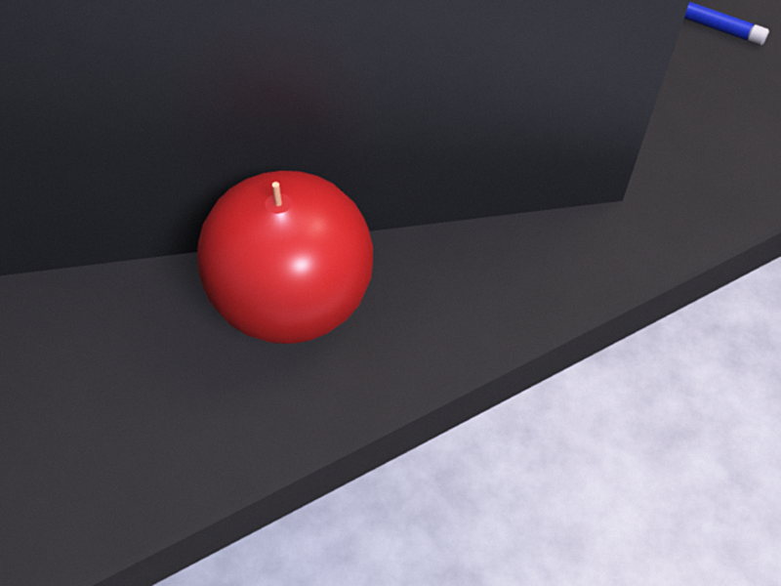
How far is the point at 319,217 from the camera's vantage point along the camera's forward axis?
31.7 centimetres

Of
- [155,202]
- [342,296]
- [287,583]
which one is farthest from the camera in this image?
[287,583]

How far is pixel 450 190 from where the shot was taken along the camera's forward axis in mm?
380

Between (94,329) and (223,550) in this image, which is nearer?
(94,329)

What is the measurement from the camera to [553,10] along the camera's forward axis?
31.0 cm

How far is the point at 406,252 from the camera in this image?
0.386m

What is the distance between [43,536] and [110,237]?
0.126 m

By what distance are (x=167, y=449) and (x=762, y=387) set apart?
1018 millimetres

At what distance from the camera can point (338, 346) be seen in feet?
1.170

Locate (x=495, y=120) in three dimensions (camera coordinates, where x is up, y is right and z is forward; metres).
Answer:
(0.070, 0.043, 0.350)

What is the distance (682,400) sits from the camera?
114.5 cm

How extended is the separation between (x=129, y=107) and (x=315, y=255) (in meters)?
0.087

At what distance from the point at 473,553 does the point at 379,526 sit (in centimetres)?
11.7

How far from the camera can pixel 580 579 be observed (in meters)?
1.005

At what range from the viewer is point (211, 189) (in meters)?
0.355

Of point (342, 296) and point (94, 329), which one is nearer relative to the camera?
point (342, 296)

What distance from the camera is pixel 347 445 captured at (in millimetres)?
330

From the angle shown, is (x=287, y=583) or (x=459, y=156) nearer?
(x=459, y=156)

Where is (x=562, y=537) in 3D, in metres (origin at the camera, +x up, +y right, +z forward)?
(-0.294, 0.207, 1.034)

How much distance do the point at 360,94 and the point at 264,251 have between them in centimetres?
7.2

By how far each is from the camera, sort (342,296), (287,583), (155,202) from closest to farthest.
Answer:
(342,296) → (155,202) → (287,583)

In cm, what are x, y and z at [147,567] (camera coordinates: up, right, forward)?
(-10.0, -8.8, 31.3)

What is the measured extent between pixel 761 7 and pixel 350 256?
322 millimetres
